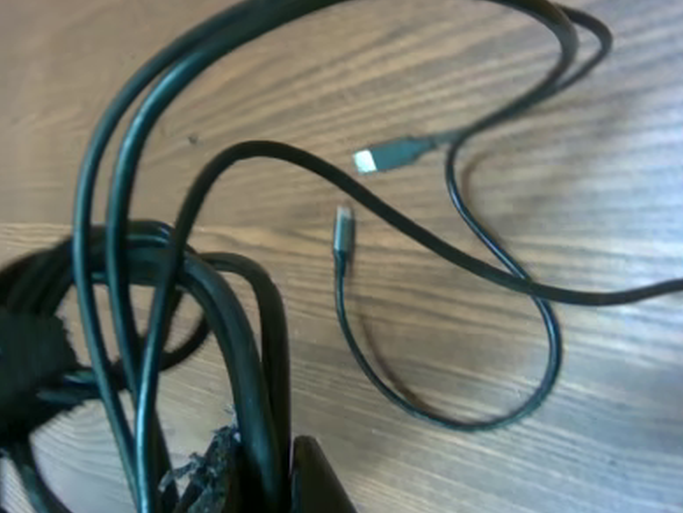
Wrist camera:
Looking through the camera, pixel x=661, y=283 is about 258 mm away.
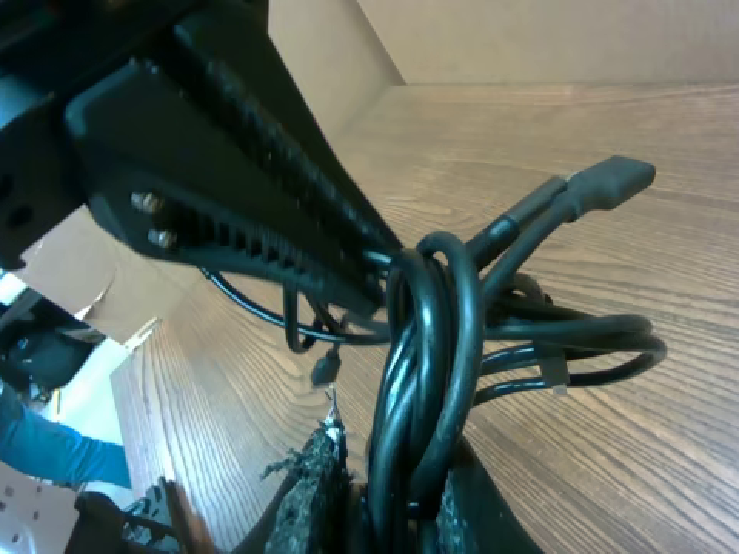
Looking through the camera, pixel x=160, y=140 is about 106 mm away.
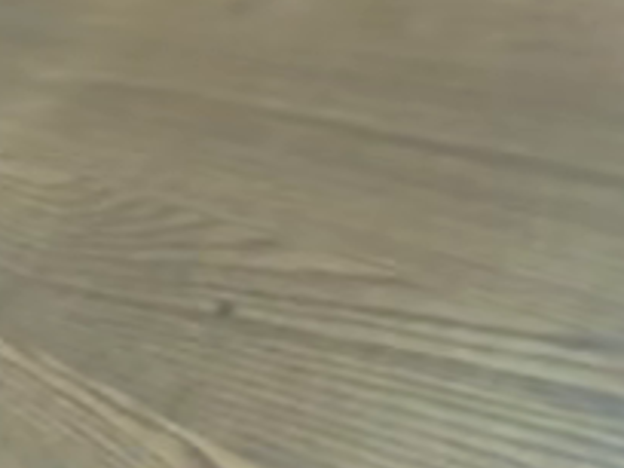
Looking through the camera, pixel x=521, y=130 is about 552 mm away.
